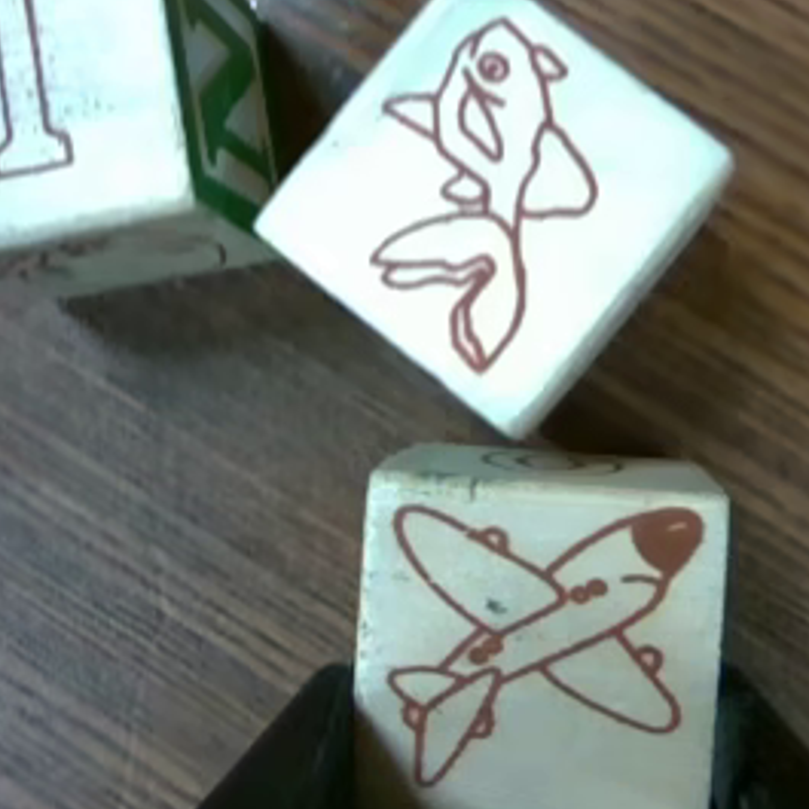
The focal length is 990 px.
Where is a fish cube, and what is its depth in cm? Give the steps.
Position in the image: (493, 203)
Edges: (386, 335), (608, 59)
Span in the image = sqrt((608 - 386)**2 + (335 - 59)**2) = 354 px
True span ~ 3.0 cm
Depth = focal length * true span / span in the image = 990 * 3.0 / 354 = 8.4 cm
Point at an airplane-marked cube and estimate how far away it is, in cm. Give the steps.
Position in the image: (547, 554)
Edges: (361, 628), (720, 656)
Span in the image = sqrt((720 - 361)**2 + (656 - 628)**2) = 360 px
True span ~ 3.0 cm
Depth = focal length * true span / span in the image = 990 * 3.0 / 360 = 8.2 cm
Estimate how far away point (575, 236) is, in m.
0.083
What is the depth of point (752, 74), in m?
0.113
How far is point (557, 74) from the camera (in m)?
0.084
